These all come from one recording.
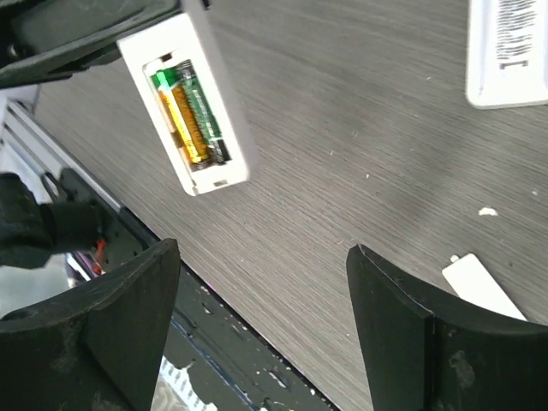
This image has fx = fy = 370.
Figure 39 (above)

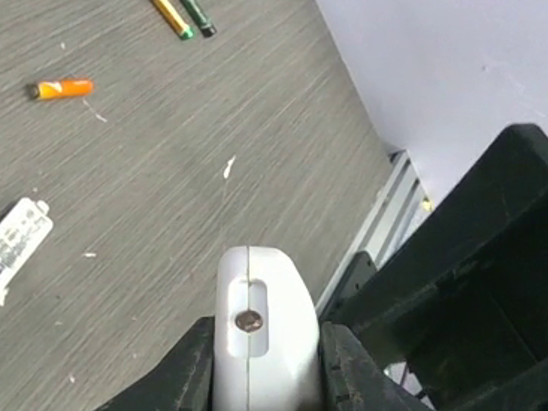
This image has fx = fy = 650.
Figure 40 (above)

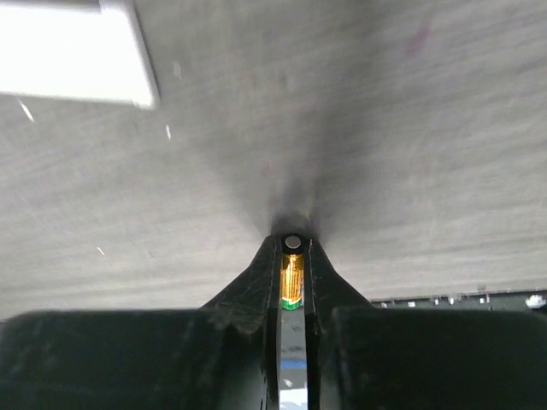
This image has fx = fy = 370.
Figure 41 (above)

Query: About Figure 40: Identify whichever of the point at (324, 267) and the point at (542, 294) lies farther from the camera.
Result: It would be the point at (324, 267).
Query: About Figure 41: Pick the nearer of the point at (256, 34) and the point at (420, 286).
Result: The closer one is the point at (256, 34).
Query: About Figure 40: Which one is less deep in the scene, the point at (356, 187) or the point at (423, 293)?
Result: The point at (423, 293).
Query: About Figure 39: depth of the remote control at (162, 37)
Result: Somewhere near 14.8 cm.
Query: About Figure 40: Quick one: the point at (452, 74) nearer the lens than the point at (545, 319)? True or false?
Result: false
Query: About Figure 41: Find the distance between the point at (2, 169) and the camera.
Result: About 15.6 cm.
